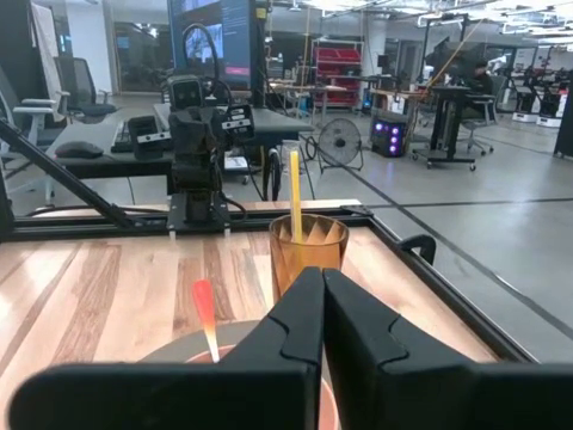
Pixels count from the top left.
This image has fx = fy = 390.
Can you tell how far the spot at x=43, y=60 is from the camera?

317.3 centimeters.

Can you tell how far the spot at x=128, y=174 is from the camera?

105.5 centimeters.

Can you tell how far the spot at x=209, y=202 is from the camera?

75.8 centimeters.

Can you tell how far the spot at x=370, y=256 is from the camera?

70.8 centimeters.

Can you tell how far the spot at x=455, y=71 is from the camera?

495.5 centimeters.

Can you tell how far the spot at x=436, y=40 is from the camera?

518.8 centimeters.

